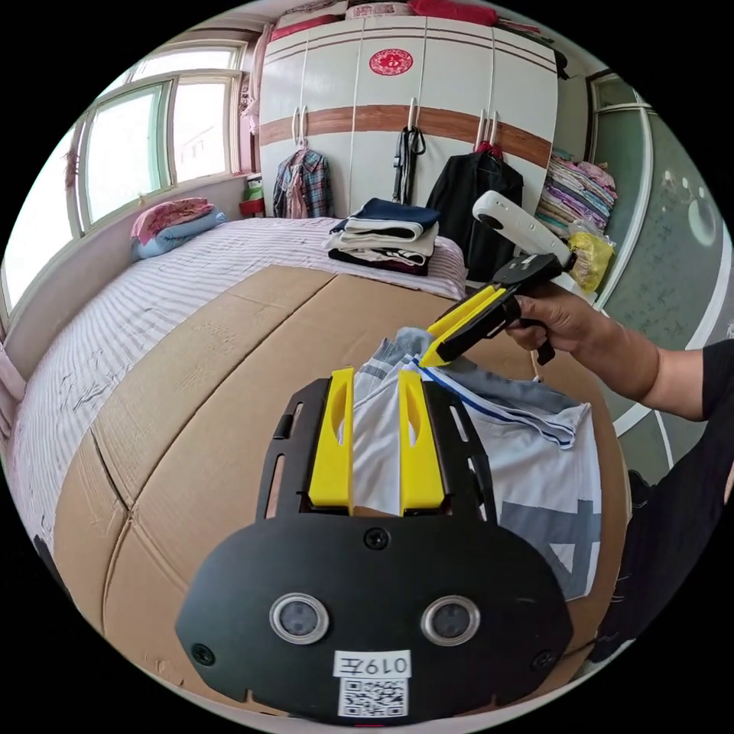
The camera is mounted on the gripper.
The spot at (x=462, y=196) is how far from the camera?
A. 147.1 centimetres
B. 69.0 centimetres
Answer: A
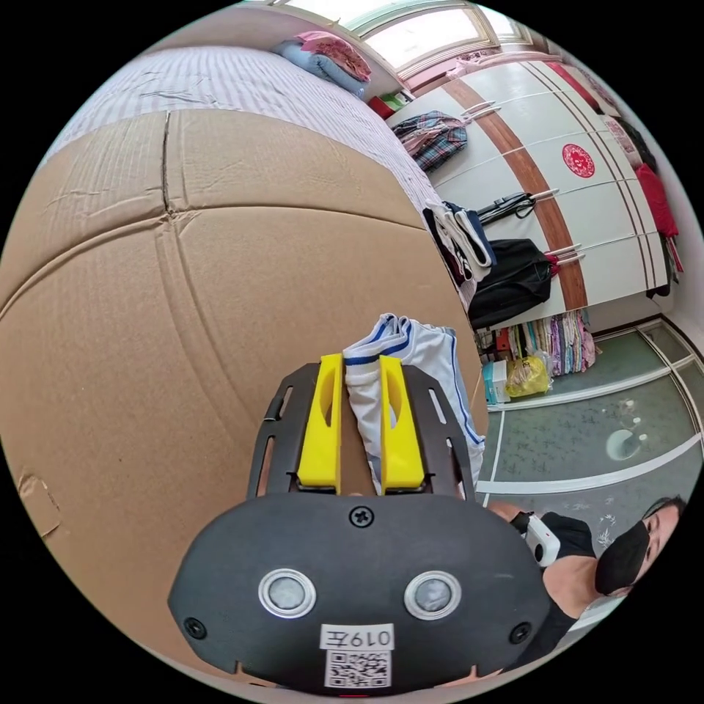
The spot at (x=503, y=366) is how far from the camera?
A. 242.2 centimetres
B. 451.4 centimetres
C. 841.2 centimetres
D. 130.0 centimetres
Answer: A
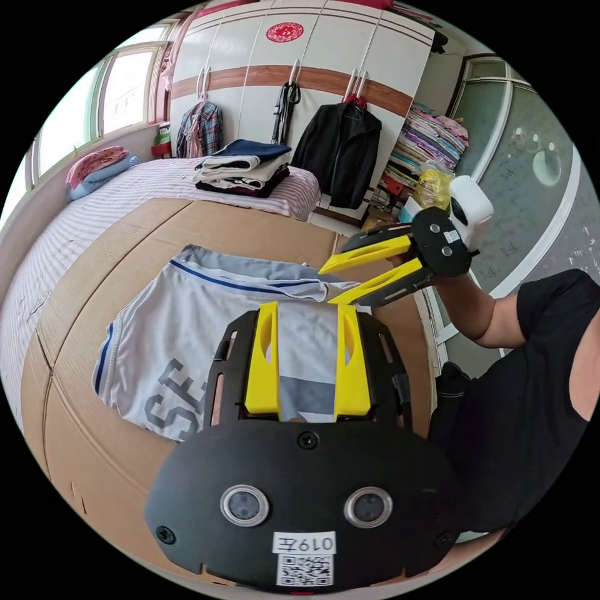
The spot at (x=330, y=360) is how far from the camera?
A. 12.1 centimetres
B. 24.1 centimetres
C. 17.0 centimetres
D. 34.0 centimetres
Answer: D
